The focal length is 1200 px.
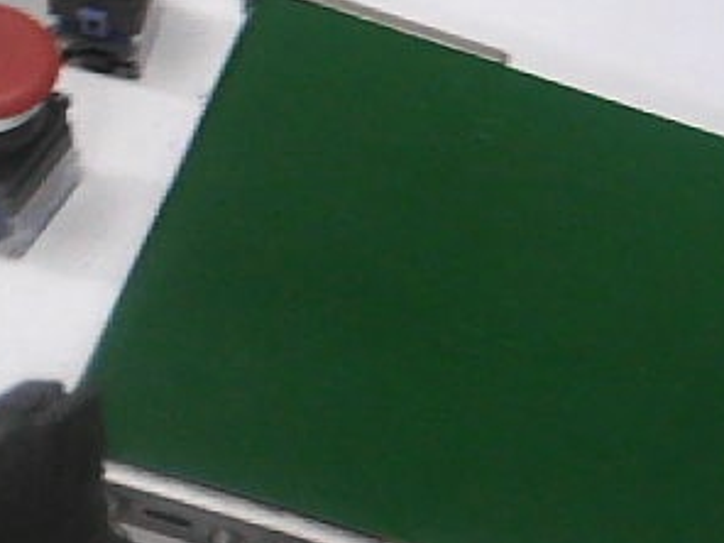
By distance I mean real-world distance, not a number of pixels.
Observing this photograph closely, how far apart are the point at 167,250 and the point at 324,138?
0.055m

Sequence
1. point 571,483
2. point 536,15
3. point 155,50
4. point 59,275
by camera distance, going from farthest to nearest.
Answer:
point 536,15, point 155,50, point 59,275, point 571,483

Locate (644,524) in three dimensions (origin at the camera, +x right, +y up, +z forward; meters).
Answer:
(0.070, -0.062, 0.296)

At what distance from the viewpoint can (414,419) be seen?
0.301 meters

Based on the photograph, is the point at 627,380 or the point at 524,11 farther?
the point at 524,11

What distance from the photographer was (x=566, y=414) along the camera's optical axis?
0.307 metres

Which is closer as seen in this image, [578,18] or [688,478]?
[688,478]

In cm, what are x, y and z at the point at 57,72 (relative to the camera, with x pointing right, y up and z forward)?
(-8.1, 5.4, 33.5)

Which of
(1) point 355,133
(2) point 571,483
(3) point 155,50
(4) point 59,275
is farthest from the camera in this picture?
(3) point 155,50

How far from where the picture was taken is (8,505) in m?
0.087

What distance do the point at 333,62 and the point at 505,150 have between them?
5.6cm

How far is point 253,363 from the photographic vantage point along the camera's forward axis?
0.302 metres

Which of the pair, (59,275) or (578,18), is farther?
(578,18)

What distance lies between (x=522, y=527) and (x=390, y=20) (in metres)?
0.156

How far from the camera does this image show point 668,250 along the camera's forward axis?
0.336m

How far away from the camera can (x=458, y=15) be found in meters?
0.456

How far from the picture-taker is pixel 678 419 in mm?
311

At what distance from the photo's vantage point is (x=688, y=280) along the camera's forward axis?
1.090 ft

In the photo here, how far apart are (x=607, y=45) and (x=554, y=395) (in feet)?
0.654

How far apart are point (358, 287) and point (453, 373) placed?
34mm

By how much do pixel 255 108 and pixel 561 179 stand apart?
0.292 ft

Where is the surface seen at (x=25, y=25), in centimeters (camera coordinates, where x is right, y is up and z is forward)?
(-9.0, 6.7, 33.8)

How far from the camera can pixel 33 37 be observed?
336 millimetres
